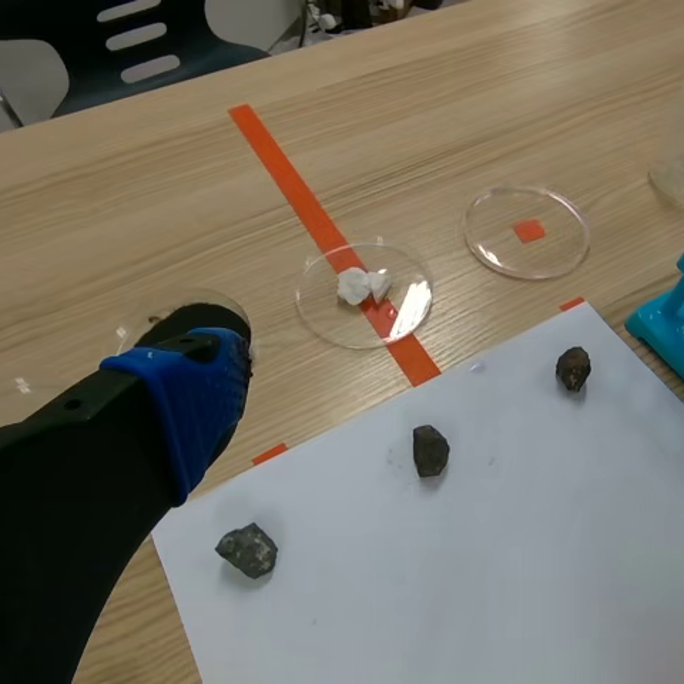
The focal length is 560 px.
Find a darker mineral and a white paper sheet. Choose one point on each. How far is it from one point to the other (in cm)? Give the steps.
Darker mineral: at (244, 547), depth ~ 26.1 cm
White paper sheet: at (583, 547), depth ~ 28.3 cm
Offset across the image ~ 16.5 cm
Depth offset = 28.3 - 26.1 = 2.2 cm
Distance = sqrt(offset across the image**2 + depth offset**2) = sqrt(16.5**2 + 2.2**2) = 16.6 cm
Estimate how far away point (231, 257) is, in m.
0.386
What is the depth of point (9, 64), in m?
0.933
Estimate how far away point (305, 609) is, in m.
0.266
